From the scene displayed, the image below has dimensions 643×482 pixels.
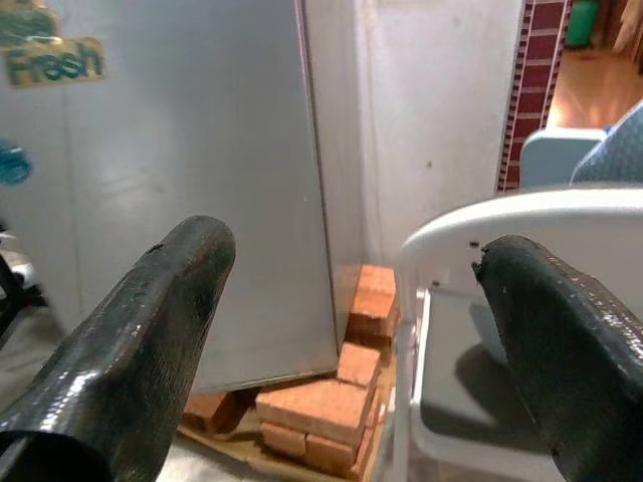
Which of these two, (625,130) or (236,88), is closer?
(625,130)

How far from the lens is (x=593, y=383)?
0.062m

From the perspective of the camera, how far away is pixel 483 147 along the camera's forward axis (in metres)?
0.868

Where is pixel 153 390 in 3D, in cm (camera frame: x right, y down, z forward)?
(-2.6, 2.4, 6.3)

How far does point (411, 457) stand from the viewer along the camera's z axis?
1.675ft

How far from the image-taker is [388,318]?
90.5 centimetres

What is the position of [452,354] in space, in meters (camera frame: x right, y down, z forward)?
(0.181, 0.162, 0.543)

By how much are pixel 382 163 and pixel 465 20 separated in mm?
332

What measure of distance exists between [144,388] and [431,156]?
91.6 cm

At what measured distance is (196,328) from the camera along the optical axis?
0.259ft

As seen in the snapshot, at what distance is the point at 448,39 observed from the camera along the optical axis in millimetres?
786

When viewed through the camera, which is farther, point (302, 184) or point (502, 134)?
point (502, 134)

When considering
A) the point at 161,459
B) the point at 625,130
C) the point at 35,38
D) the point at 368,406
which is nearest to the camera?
the point at 161,459

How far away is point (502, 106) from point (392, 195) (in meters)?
0.306

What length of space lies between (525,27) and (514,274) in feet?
2.655

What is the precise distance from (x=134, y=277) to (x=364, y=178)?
932 mm

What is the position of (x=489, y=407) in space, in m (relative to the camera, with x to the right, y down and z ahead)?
(0.205, 0.206, 0.478)

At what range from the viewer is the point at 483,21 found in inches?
29.52

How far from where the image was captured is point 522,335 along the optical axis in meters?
0.082

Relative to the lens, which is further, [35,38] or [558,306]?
[35,38]

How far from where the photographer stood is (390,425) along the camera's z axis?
2.960 ft

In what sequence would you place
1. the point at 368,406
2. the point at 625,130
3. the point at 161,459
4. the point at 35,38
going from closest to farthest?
the point at 161,459, the point at 625,130, the point at 35,38, the point at 368,406

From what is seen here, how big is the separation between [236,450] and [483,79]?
94.8cm
